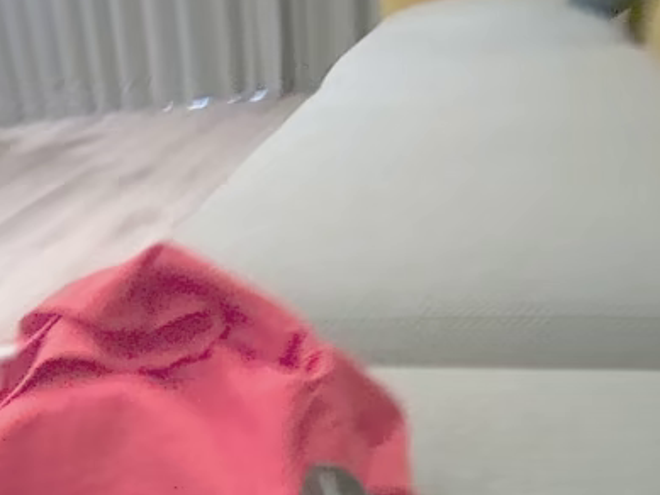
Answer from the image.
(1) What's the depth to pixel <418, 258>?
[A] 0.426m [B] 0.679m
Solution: [B] 0.679m
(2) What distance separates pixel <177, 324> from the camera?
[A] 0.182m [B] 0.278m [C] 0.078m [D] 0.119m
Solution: [B] 0.278m
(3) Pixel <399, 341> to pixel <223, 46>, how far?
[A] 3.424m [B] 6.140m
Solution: [A] 3.424m
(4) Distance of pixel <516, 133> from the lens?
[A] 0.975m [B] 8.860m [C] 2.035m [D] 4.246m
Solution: [A] 0.975m
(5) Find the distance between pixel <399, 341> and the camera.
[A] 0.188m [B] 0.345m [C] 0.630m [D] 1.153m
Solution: [C] 0.630m
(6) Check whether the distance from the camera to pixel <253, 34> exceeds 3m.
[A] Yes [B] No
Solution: [A] Yes
